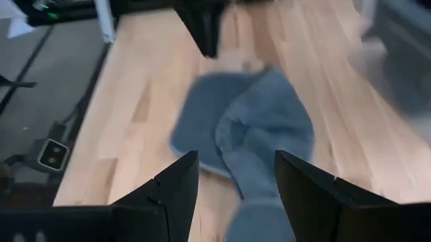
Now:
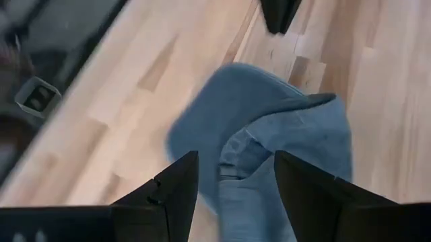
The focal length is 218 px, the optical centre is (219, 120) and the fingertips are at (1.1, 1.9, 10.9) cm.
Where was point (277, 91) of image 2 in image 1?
[237, 82]
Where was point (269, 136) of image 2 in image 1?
[244, 113]
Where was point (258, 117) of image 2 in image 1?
[231, 102]
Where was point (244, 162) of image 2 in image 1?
[233, 139]
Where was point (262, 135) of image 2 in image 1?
[239, 115]
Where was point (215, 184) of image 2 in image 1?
[218, 158]
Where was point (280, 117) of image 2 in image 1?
[245, 96]
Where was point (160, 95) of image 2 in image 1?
[153, 122]
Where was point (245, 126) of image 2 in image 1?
[225, 112]
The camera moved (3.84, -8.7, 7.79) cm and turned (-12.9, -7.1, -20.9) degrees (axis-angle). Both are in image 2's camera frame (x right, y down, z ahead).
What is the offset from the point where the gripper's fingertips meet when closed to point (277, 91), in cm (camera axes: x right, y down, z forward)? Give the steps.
Match in image 1: (237, 82)
Lens distortion: small
Corrected for the turn = (237, 82) rotated by (12.9, 7.1, 20.9) degrees = (289, 43)
Shift in y = 43 - 91 = -48 px
Pixels from centre = 43 - 120 = -77 px
Depth = (focal length × move down - pixels from centre × move ahead) / shift = (218 × (-8.7) - (-77) × 7.79) / (-48) = (-1896.6 - (-599.83)) / (-48) = -1296.77 / (-48) = 27.0 cm
Right of the camera = (x - centre x) × depth / focal length = (277 - 219) × 27.0 / 218 = 7.2 cm
Down from the camera = (y - centre y) × depth / focal length = (91 - 120) × 27.0 / 218 = -3.6 cm
From the fingertips = (right, down, depth) - fingertips = (7.2, -3.6, 27.0) - (1.1, 1.9, 10.9) = (6.1, -5.5, 16.1) cm
Between the fingers? no
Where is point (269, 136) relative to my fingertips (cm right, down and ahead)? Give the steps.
Match in image 1: (244, 113)
Lens distortion: small
Corrected for the turn = (244, 113) rotated by (12.9, 7.1, 20.9) degrees = (283, 78)
Shift in y = 78 - 136 = -58 px
Pixels from centre = 78 - 120 = -42 px
Depth = (focal length × move down - pixels from centre × move ahead) / shift = (218 × (-8.7) - (-42) × 7.79) / (-58) = (-1896.6 - (-327.18)) / (-58) = -1569.42 / (-58) = 27.1 cm
Right of the camera = (x - centre x) × depth / focal length = (269 - 219) × 27.1 / 218 = 6.2 cm
Down from the camera = (y - centre y) × depth / focal length = (136 - 120) × 27.1 / 218 = 2.0 cm
From the fingertips = (right, down, depth) - fingertips = (6.2, 2.0, 27.1) - (1.1, 1.9, 10.9) = (5.1, 0.1, 16.2) cm
Between the fingers? no
